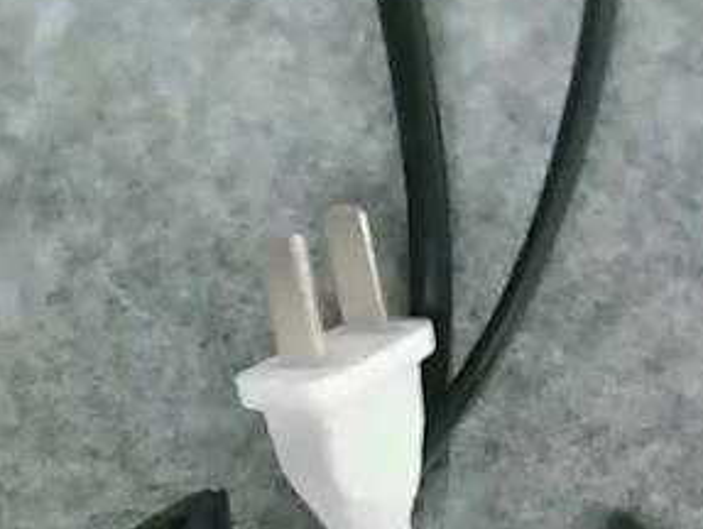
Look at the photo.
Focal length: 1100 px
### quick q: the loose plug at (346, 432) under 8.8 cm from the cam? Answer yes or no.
No.

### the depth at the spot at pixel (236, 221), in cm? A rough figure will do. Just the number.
14

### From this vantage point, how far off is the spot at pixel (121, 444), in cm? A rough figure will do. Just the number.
14

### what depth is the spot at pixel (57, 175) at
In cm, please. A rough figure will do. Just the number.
13

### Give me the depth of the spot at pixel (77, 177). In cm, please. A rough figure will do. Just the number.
13

